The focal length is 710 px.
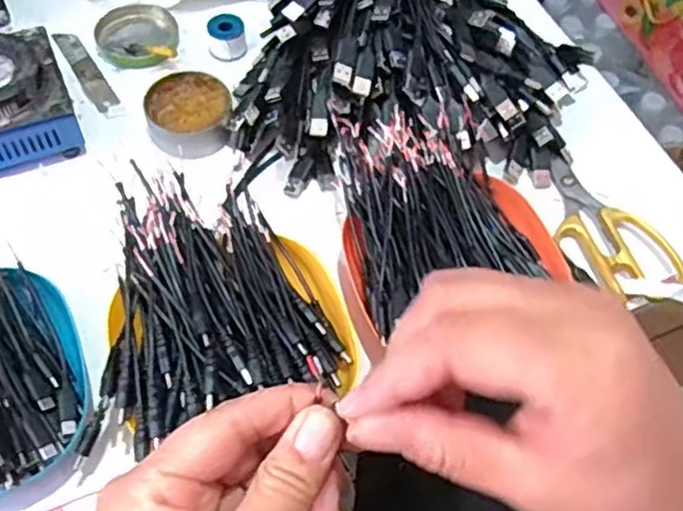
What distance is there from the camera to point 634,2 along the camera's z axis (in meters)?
1.001

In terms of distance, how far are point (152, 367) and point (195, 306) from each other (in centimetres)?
4.1

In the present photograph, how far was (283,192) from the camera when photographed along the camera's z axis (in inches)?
20.40

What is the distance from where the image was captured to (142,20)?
59.7cm

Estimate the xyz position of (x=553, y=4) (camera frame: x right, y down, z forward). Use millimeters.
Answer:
(316, -374, 1065)

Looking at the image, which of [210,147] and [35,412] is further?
[210,147]

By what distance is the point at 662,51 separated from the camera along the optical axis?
97.3 centimetres

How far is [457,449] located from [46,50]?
0.438 meters

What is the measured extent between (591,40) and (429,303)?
0.950m

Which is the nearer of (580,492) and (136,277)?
(580,492)

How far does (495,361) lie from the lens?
202mm

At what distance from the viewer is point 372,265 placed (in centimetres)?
44.7

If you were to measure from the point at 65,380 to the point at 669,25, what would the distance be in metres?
0.883

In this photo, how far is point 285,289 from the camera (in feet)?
1.444

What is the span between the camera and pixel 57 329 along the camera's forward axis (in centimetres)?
43.0

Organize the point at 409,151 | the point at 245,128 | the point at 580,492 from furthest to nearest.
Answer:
the point at 245,128 > the point at 409,151 > the point at 580,492

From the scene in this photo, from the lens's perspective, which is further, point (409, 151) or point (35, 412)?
point (409, 151)

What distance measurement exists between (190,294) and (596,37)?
86.2 centimetres

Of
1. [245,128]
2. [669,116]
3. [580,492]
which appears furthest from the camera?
[669,116]

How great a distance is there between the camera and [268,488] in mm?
234

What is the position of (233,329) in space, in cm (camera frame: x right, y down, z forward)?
(-6.2, 4.3, 41.1)

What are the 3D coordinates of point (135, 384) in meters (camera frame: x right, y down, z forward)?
(-0.113, 0.071, 0.391)

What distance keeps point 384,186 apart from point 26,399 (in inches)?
9.80
